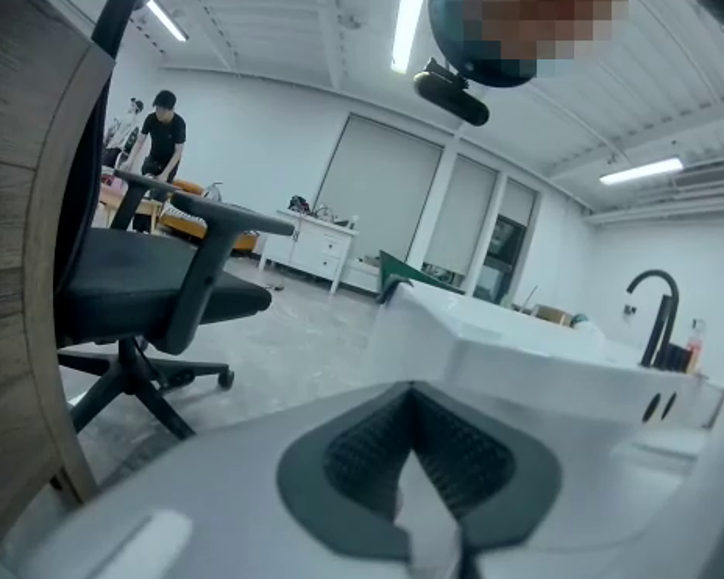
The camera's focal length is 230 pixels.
- point 331,192 or point 309,237 nearer camera: Point 309,237
- 3D distance between point 331,192 and point 284,86: 1.87 metres
- camera-to-point 545,217 distance: 2.93 metres
- point 373,291 depth estimate: 3.18 metres
- distance point 309,237 to point 573,223: 4.23 metres
- point 203,120 distance from lens: 2.84 metres
- point 284,86 range from camera: 2.76 metres
- point 545,217–point 203,120 distance: 5.65 metres
